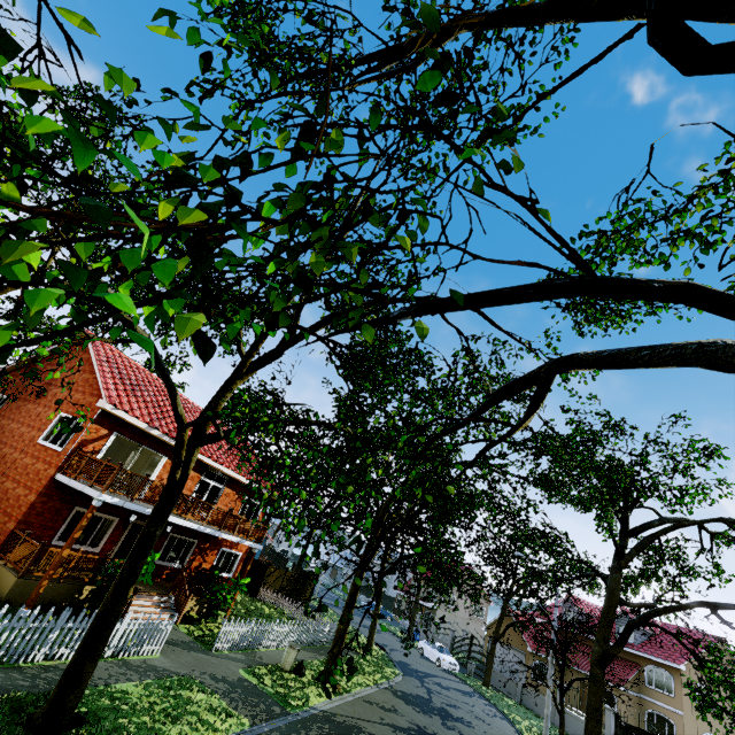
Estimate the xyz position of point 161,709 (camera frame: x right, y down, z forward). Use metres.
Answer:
(-5.35, 8.86, 9.53)

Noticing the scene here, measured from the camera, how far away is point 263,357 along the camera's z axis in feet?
35.9

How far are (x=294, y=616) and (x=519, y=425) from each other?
2754 centimetres

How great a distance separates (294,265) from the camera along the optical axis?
170cm

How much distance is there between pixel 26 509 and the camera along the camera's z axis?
13.2m

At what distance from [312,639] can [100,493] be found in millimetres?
16728

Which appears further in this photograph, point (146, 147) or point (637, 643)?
point (637, 643)

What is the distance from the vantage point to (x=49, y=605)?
12.4 metres

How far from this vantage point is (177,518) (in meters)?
15.2

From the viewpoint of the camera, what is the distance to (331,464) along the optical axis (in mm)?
5102

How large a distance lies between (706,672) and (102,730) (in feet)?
57.1

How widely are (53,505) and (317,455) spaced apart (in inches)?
583

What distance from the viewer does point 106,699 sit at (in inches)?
353

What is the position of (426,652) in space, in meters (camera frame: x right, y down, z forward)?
(5.22, 25.17, 32.41)

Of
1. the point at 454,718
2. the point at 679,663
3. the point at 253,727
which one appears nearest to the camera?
the point at 253,727

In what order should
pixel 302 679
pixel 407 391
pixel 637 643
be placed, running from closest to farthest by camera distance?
1. pixel 407 391
2. pixel 302 679
3. pixel 637 643

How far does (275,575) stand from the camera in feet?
94.6

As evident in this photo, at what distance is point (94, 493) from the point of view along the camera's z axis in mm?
12625

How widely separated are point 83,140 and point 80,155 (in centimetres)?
5

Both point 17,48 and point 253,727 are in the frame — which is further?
point 253,727

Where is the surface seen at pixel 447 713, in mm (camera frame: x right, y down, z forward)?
(4110, 17828, 18922)

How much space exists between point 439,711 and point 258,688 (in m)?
11.3

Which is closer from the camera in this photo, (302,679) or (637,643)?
(302,679)
